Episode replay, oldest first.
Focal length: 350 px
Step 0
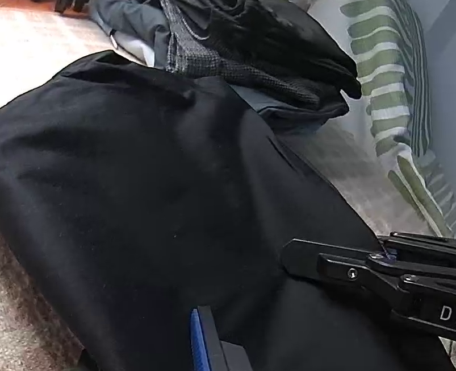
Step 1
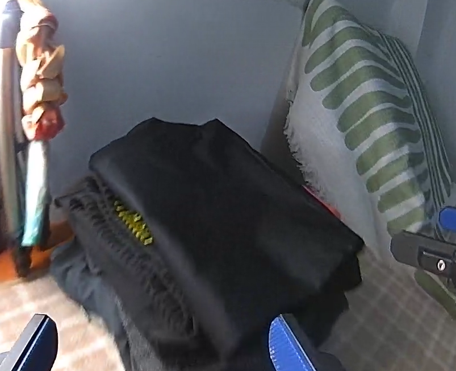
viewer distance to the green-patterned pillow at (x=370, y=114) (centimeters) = 60.4
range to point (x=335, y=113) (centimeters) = 62.5
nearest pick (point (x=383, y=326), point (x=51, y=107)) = point (x=51, y=107)
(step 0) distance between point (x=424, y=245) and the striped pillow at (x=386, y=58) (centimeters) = 59.4
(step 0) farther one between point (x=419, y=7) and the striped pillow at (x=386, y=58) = point (x=419, y=7)
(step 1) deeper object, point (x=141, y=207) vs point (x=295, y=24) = point (x=295, y=24)
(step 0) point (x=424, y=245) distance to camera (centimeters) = 18.6
